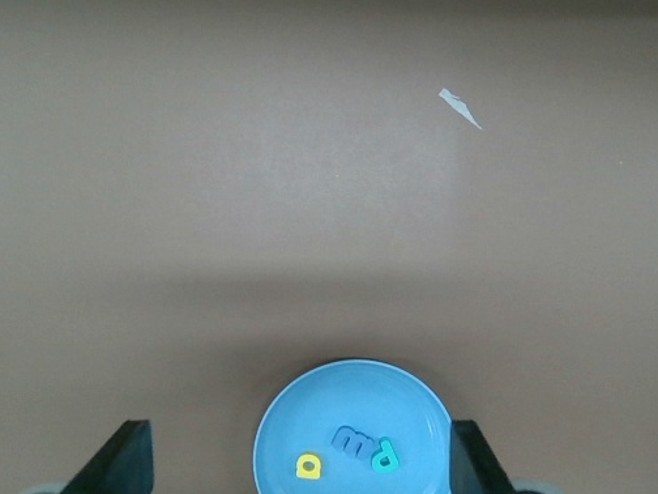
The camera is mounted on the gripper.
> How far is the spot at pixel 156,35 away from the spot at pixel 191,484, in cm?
Just about 44.3 cm.
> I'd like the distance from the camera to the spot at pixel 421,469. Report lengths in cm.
The spot at pixel 421,469 sits about 50.6 cm away.
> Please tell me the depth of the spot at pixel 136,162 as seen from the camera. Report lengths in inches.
Looks like 19.3 in.
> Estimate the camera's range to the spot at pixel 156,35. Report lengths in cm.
The spot at pixel 156,35 sits about 48.2 cm away.
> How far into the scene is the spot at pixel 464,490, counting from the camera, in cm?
Around 13.2 cm.
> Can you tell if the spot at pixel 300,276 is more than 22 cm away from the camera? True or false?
True.
